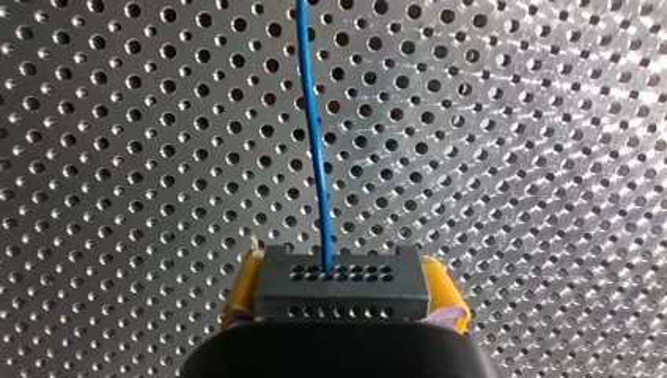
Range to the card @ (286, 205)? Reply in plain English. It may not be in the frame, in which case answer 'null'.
null
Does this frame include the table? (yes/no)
Yes.
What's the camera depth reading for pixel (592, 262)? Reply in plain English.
Measured from the camera, pixel (592, 262) is 13.6 inches away.
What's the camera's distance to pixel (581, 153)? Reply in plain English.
The distance between the lens and pixel (581, 153) is 12.5 inches.
